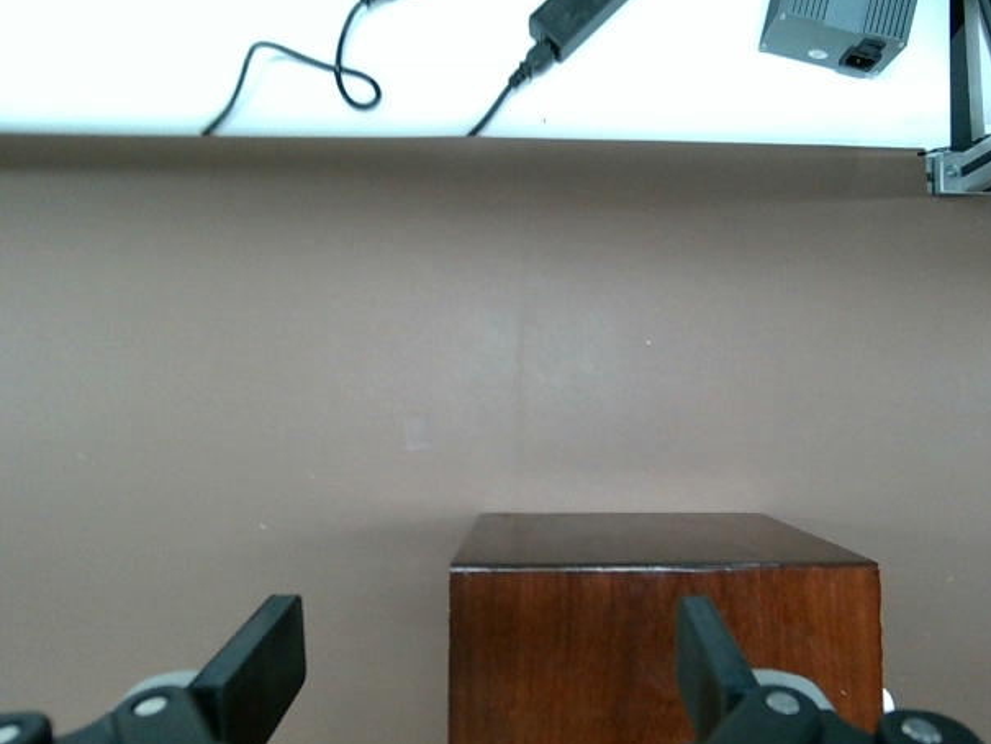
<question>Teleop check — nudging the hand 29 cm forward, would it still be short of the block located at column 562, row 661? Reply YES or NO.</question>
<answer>NO</answer>
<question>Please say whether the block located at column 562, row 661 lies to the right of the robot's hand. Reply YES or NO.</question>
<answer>YES</answer>
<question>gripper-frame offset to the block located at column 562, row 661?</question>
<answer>right: 3.0 cm, down: 12.0 cm, forward: 19.7 cm</answer>
